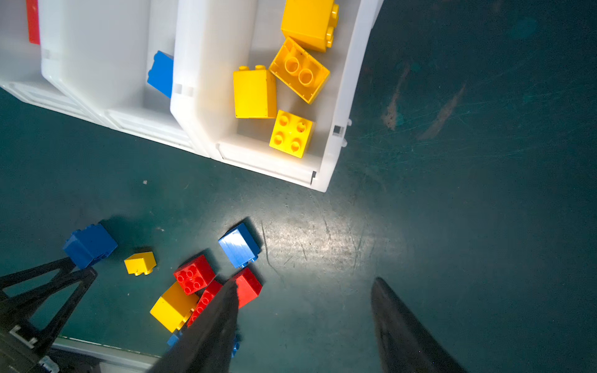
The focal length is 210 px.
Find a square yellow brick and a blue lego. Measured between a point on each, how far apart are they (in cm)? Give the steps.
Square yellow brick: pixel (173, 308), depth ≈ 25.8 cm
Blue lego: pixel (90, 245), depth ≈ 26.7 cm
Difference in the image plane ≈ 13.2 cm
Depth difference = 26.7 - 25.8 = 0.9 cm
Total distance = √(difference in the image plane² + depth difference²) = √(13.2² + 0.9²) = 13.2 cm
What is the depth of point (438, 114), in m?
0.20
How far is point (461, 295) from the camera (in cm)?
22.7
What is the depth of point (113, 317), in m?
0.32
